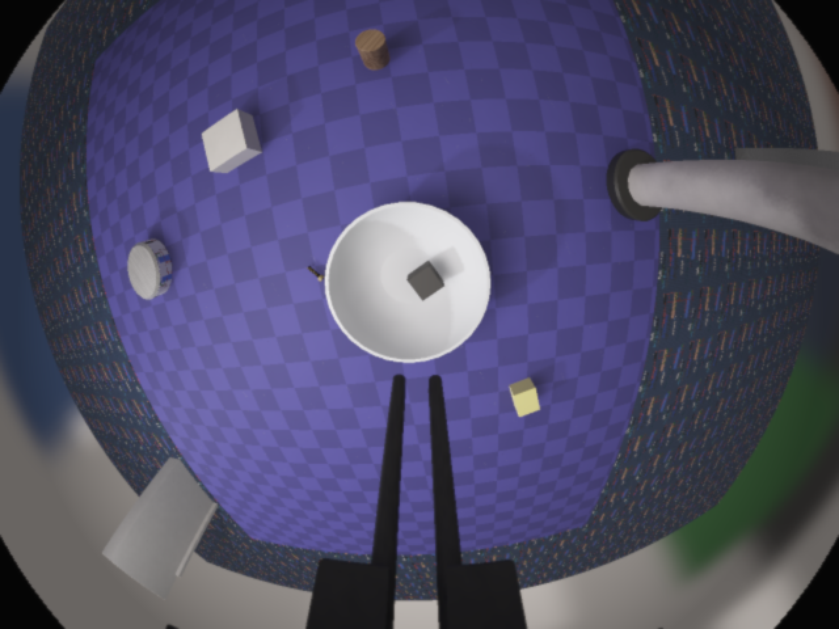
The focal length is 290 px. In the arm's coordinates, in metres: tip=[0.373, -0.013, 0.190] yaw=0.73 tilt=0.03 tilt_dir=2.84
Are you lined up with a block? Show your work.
Block: at (425, 281)
Spot straight below the gripper: (420, 288)
Offset right in the image ≈ 0.005 m
Offset up in the image ≈ 0.008 m
Image right, in the arm's axes = (cos(yaw), sin(yaw)) = (cos(0.73), sin(0.73)) = (0.745, 0.667)
Image up, in the arm's axes = (-sin(yaw), cos(yaw)) = (-0.667, 0.745)
Move = offset right × image right + offset up × image up = 0.005 × (0.745, 0.667) + 0.008 × (-0.667, 0.745) = (-0.002, 0.009) m
New position = tip + move = (0.373, -0.013) + (-0.002, 0.009) = (0.371, -0.004) m
Distance to move = √((-0.002)² + 0.009²) = 0.009 m
Lined up (within 0.02 m)? 0.009 < 0.02, so yes
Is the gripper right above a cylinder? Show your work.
Cylinder: at (372, 49)
Spot straight below the gripper: (420, 288)
Offset right in the image ≈ -0.050 m
Offset up in the image ≈ 0.243 m
Image right, in the arm's axes = (cos(yaw), sin(yaw)) = (cos(0.73), sin(0.73)) = (0.745, 0.667)
Image up, in the arm's axes = (-sin(yaw), cos(yaw)) = (-0.667, 0.745)
Move = offset right × image right + offset up × image up = -0.050 × (0.745, 0.667) + 0.243 × (-0.667, 0.745) = (-0.199, 0.148) m
New position = tip + move = (0.373, -0.013) + (-0.199, 0.148) = (0.174, 0.135) m
Distance to move = √((-0.199)² + 0.148²) = 0.248 m
Lined up (within 0.02 m)? 0.248 ≥ 0.02, so no
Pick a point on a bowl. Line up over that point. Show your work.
Bowl: at (386, 294)
Spot straight below the gripper: (420, 288)
Offset right in the image ≈ -0.037 m
Offset up in the image ≈ -0.015 m
Image right, in the arm's axes = (cos(yaw), sin(yaw)) = (cos(0.73), sin(0.73)) = (0.745, 0.667)
Image up, in the arm's axes = (-sin(yaw), cos(yaw)) = (-0.667, 0.745)
Move = offset right × image right + offset up × image up = -0.037 × (0.745, 0.667) + (-0.015) × (-0.667, 0.745) = (-0.018, -0.036) m
New position = tip + move = (0.373, -0.013) + (-0.018, -0.036) = (0.355, -0.049) m
Distance to move = √((-0.018)² + (-0.036)²) = 0.040 m
Lined up already (within 0.02 m)? 0.040 ≥ 0.02, so no
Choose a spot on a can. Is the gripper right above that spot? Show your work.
Can: at (150, 269)
Spot straight below the gripper: (420, 288)
Offset right in the image ≈ -0.371 m
Offset up in the image ≈ 0.031 m
Image right, in the arm's axes = (cos(yaw), sin(yaw)) = (cos(0.73), sin(0.73)) = (0.745, 0.667)
Image up, in the arm's axes = (-sin(yaw), cos(yaw)) = (-0.667, 0.745)
Move = offset right × image right + offset up × image up = -0.371 × (0.745, 0.667) + 0.031 × (-0.667, 0.745) = (-0.297, -0.224) m
New position = tip + move = (0.373, -0.013) + (-0.297, -0.224) = (0.076, -0.237) m
Distance to move = √((-0.297)² + (-0.224)²) = 0.372 m
Lined up (within 0.02 m)? 0.372 ≥ 0.02, so no
